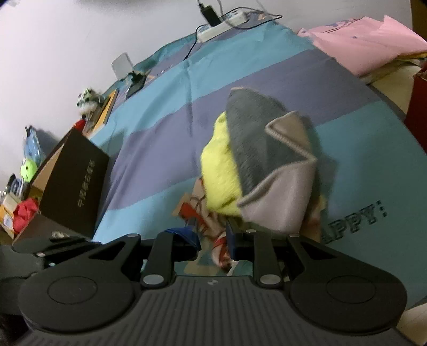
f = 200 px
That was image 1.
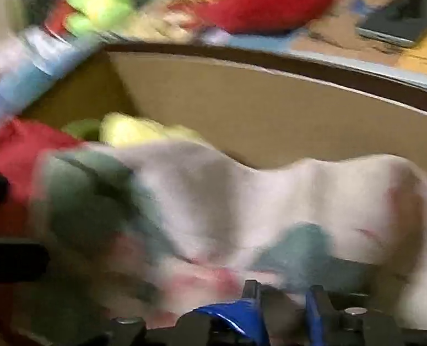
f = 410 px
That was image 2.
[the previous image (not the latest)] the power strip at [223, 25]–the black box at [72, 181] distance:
539 millimeters
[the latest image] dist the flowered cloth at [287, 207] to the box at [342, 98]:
70 millimeters
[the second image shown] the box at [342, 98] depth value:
212 millimeters
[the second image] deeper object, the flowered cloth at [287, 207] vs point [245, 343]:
the flowered cloth at [287, 207]
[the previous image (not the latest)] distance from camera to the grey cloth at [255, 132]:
156 millimeters
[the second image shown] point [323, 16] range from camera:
455 millimeters
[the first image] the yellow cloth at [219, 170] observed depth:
161 millimeters
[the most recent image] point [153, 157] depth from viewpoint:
190 millimeters
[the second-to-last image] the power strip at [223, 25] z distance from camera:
448 millimeters
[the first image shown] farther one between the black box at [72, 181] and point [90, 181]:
point [90, 181]
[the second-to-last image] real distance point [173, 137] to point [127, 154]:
109 millimeters
